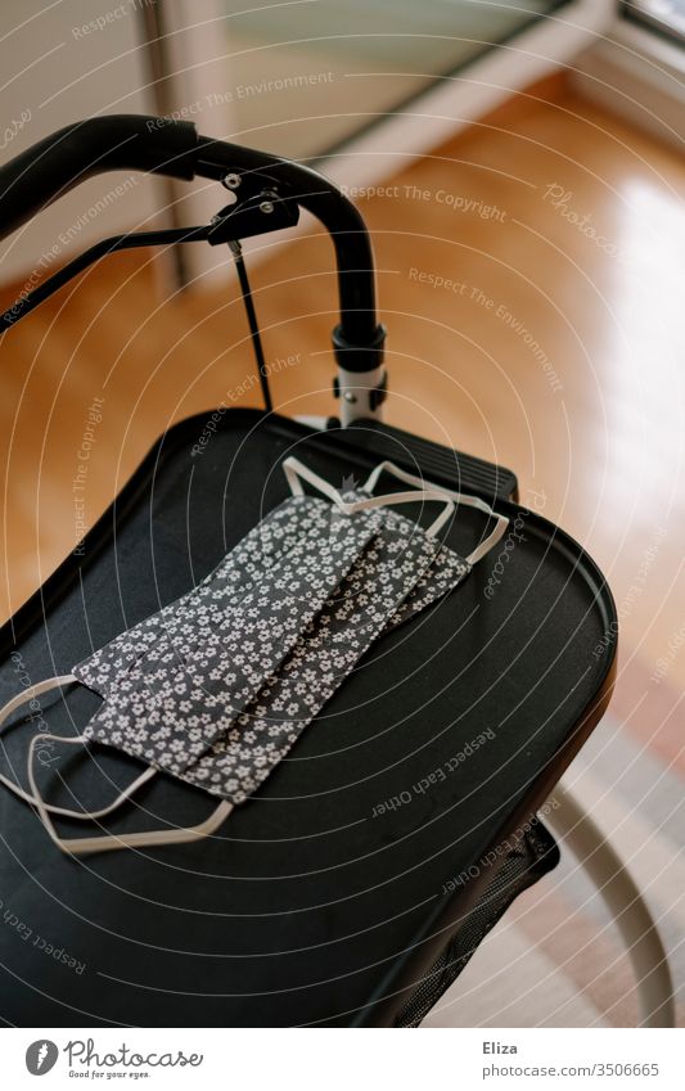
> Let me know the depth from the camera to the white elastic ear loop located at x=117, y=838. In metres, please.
It's roughly 1.02 m from the lens.
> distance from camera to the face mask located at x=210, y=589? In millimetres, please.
That's 1122 mm.
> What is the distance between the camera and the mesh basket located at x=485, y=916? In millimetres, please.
1156 mm from the camera.
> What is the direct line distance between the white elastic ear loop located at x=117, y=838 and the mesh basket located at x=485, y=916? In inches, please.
Straight line: 10 in.
